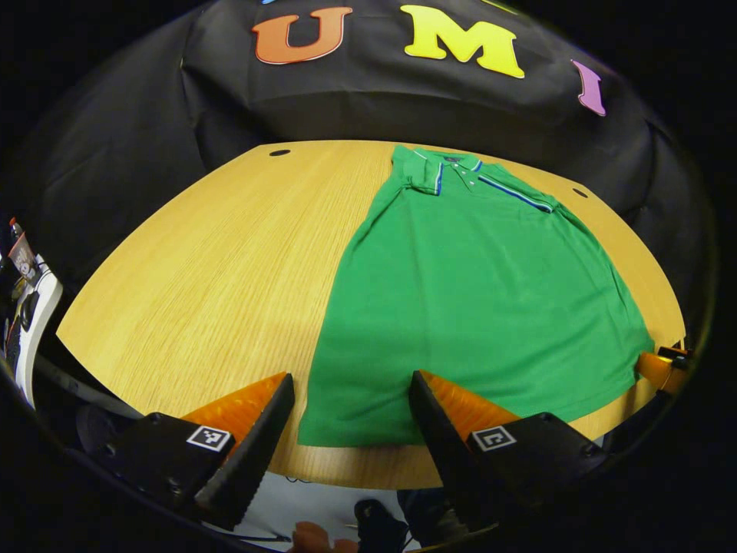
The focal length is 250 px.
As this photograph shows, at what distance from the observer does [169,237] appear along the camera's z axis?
25.5 centimetres

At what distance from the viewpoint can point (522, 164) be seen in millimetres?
591

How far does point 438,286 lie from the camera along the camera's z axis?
20.1 cm

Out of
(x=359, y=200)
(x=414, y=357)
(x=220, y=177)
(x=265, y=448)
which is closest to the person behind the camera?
(x=265, y=448)

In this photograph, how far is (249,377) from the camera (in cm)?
14.0

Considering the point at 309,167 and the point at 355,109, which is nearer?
the point at 309,167

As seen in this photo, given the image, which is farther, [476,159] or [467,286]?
[476,159]

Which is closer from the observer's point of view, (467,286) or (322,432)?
(322,432)

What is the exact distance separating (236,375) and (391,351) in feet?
0.360

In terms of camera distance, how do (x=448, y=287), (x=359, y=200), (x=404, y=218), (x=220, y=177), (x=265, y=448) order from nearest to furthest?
(x=265, y=448) → (x=448, y=287) → (x=404, y=218) → (x=359, y=200) → (x=220, y=177)

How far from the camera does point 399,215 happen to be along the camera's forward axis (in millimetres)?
280

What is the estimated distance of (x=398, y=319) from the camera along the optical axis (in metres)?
0.177

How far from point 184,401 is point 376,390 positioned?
0.140 m

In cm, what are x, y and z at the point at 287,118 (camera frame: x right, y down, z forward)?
(-23.1, -53.2, 55.4)

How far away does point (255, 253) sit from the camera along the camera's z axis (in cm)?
23.1

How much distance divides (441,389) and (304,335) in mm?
103

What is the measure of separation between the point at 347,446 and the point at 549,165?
3.052ft

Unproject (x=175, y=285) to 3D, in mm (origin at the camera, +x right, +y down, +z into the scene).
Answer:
(-197, 9, 195)

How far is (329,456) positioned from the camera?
0.106 meters

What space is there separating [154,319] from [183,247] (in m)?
0.119

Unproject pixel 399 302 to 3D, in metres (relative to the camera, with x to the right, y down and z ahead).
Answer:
(0.024, 0.023, 0.188)

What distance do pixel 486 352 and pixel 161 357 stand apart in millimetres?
256

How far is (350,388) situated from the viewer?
0.455ft
